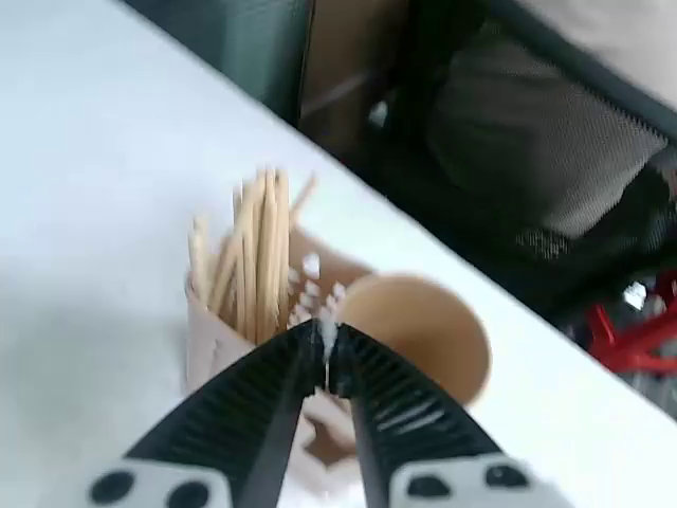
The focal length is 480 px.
[request] How far is the point at (157, 183) from me, looking through this camera?
[reply] 43.2 centimeters
[request] What's the distance to the point at (165, 318) from the camera position?
[reply] 36.8 centimeters
[request] Estimate the camera's range to the point at (67, 461).
[reply] 29.9 centimeters
[request] Say the depth of the paper cup at (418, 333).
[reply] 26.4 centimeters
[request] Report the depth value at the point at (396, 447).
[reply] 8.9 centimeters
[request] Relative to the camera, is the point at (122, 32) farther off than the point at (368, 255)? Answer yes or no.
[reply] Yes
[request] I'd like to know the distance between the point at (396, 447) and the paper cup at (418, 333).
[reply] 17.8 centimeters
[request] depth of the point at (390, 414)
[reply] 9.9 centimeters
